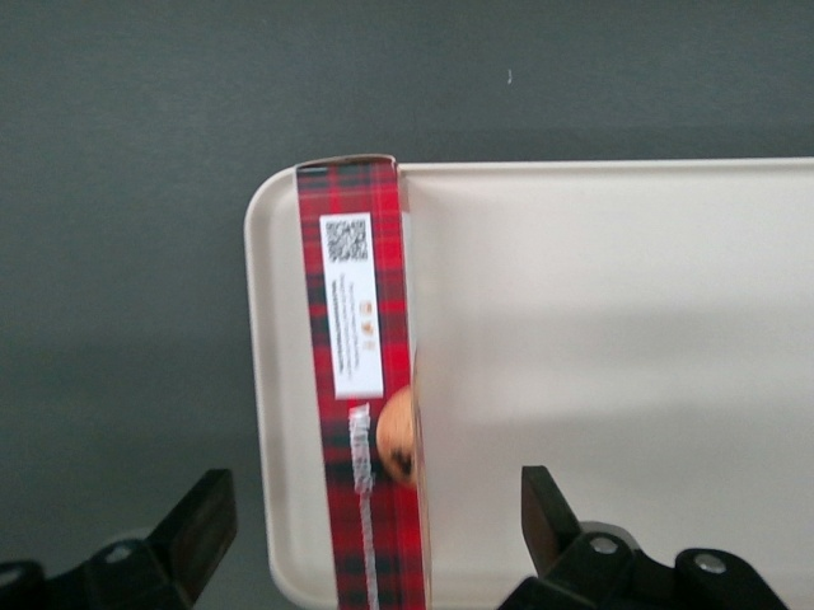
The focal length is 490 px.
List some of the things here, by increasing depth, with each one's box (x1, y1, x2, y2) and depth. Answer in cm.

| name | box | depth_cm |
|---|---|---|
| red plaid cookie box | [296, 156, 429, 610] | 16.7 |
| white plastic tray | [245, 159, 814, 610] | 25.7 |

